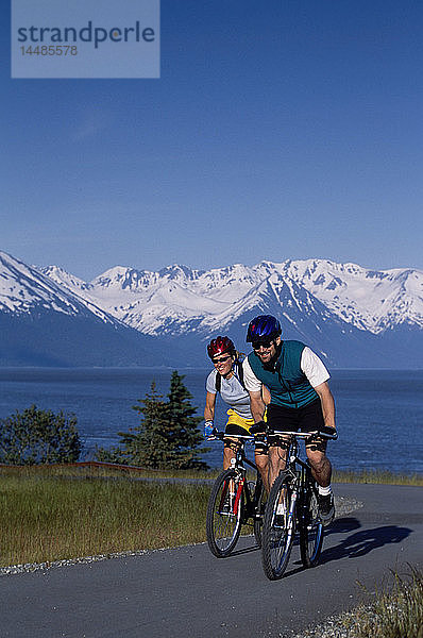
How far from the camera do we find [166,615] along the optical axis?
19.5ft

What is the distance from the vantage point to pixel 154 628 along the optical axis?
5.57 meters

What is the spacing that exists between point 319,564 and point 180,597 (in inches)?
74.6

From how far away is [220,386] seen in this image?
9.06 m

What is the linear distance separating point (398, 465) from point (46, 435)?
73.6 feet

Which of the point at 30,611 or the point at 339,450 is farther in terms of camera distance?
the point at 339,450

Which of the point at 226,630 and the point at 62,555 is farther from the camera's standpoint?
the point at 62,555

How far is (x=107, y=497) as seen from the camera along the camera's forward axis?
13.1m

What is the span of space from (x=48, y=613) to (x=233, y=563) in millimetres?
2381

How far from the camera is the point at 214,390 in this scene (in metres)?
9.13

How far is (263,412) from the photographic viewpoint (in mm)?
8148

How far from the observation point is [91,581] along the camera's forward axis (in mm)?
7035

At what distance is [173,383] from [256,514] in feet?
143

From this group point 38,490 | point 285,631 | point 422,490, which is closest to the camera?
point 285,631

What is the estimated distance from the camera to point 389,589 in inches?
267

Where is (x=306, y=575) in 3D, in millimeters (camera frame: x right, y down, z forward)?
(763, 2060, 7395)

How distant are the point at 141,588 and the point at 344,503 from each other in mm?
8564

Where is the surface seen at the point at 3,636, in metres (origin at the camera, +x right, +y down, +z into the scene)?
(-1.20, 1.84, 5.34)

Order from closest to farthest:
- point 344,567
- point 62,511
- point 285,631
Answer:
point 285,631 → point 344,567 → point 62,511

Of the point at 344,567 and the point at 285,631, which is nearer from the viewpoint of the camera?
the point at 285,631

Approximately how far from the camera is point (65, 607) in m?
6.08

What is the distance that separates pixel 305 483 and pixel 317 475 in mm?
133

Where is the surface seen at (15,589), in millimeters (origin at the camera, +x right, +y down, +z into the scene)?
(-1407, 1940, 6609)
